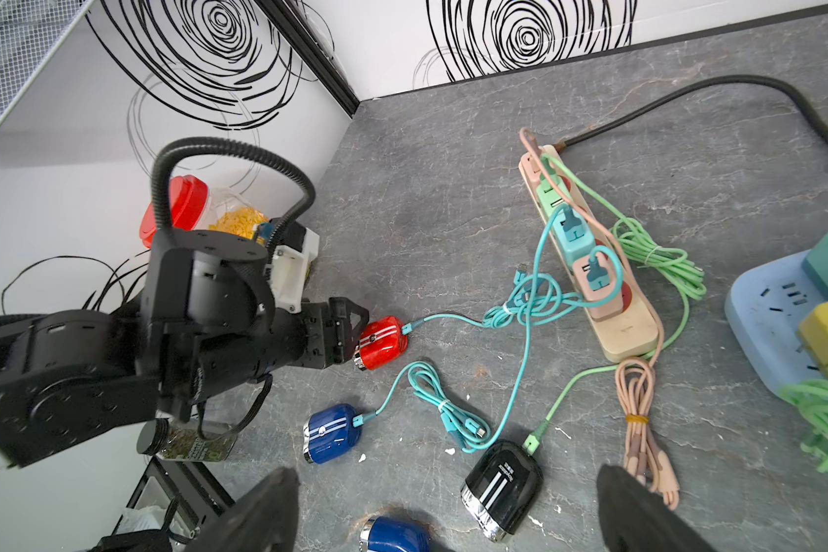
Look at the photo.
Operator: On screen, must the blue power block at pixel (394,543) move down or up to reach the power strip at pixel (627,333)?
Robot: Up.
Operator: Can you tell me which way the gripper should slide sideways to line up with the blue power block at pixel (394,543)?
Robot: Left.
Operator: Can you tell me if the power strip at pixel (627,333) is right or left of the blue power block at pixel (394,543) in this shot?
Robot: Right.
